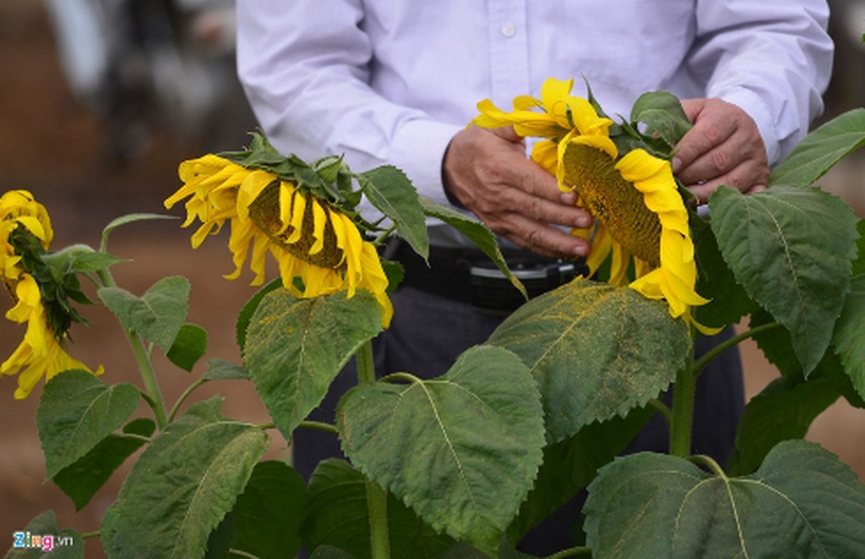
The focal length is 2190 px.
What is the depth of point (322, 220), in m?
1.591
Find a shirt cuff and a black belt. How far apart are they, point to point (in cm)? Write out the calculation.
Shirt cuff: at (424, 154), depth ≈ 208.3 cm
Black belt: at (482, 274), depth ≈ 215.3 cm
Gap across the image ≈ 12.8 cm
Depth gap = 215.3 − 208.3 = 7.0 cm
Straight-line distance = √(gap across the image² + depth gap²) = √(12.8² + 7.0²) = 14.6 cm
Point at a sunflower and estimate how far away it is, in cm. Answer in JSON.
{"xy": [612, 196], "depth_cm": 168.0}
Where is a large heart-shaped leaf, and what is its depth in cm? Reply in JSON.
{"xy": [594, 351], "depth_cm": 162.8}
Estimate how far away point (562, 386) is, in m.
1.618
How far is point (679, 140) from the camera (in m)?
1.731
